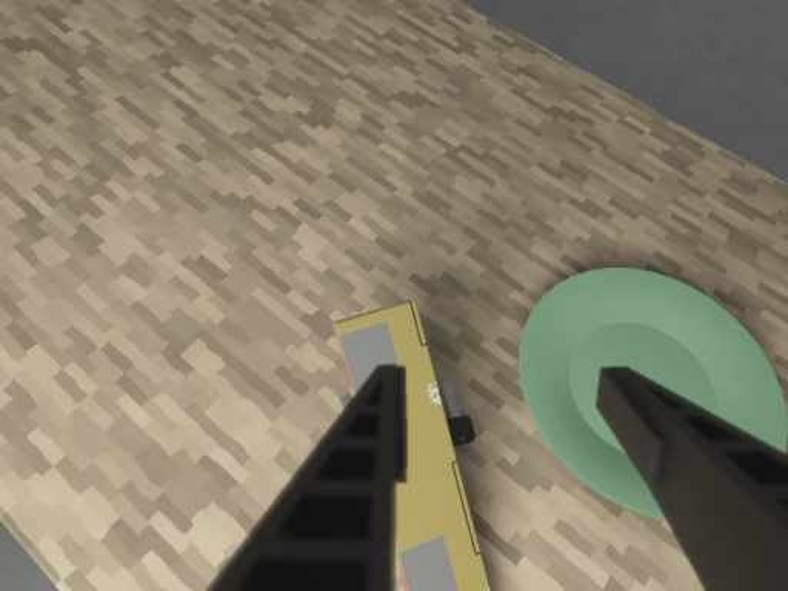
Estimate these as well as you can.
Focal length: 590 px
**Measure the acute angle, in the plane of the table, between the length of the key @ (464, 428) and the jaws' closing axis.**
78°

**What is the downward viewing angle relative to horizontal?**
58°

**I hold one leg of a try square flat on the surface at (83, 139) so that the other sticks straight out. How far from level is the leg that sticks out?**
90°

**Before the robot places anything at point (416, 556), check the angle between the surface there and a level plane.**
34°

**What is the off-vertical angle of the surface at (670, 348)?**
90°

